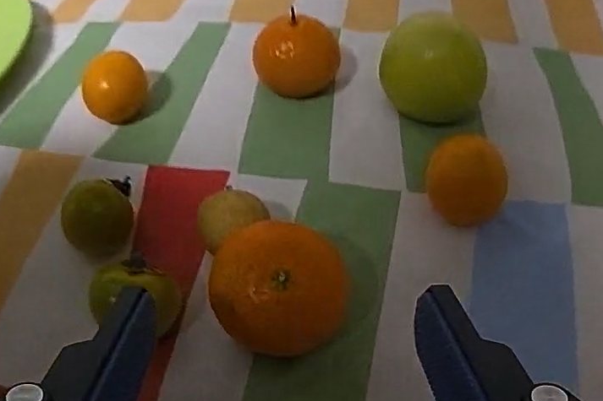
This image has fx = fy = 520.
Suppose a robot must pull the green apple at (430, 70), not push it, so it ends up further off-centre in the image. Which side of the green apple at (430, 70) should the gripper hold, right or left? right
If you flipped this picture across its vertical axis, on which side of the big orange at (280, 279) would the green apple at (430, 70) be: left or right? left
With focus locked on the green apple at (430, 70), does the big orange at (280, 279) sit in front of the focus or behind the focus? in front of the focus
